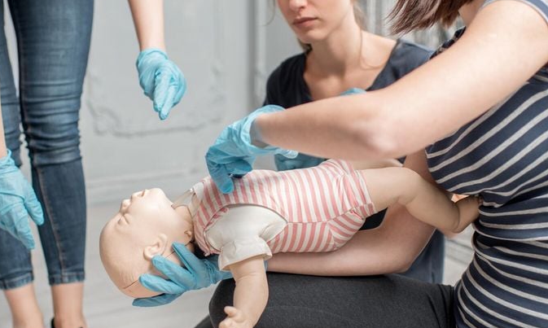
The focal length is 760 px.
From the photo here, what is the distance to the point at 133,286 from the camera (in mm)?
1279

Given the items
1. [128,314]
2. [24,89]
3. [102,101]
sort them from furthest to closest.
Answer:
[102,101]
[128,314]
[24,89]

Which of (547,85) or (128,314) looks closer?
(547,85)

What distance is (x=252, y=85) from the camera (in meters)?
3.34

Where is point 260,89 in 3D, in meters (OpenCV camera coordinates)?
(-0.06, -0.32, 3.29)

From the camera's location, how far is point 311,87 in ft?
5.95

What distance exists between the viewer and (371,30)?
2.73 metres

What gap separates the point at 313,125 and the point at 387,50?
89cm

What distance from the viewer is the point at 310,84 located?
5.96 ft

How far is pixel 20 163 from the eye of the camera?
5.55 ft

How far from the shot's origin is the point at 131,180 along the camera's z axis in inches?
123

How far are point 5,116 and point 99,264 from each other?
0.93m

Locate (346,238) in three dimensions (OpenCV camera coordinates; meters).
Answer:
(0.12, 0.12, 1.27)

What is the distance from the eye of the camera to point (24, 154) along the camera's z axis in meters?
2.97

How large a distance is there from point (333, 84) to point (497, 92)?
0.93 meters

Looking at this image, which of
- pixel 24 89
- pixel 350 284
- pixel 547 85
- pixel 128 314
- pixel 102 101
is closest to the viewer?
pixel 547 85

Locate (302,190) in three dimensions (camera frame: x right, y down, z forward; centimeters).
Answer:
(5, 4, 122)

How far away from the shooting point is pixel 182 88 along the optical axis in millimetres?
1521

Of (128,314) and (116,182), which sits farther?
(116,182)

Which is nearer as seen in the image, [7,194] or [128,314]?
[7,194]

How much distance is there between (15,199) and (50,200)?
1.08 feet

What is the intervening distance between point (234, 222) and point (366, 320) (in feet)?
0.85

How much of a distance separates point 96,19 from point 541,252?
2.23 metres
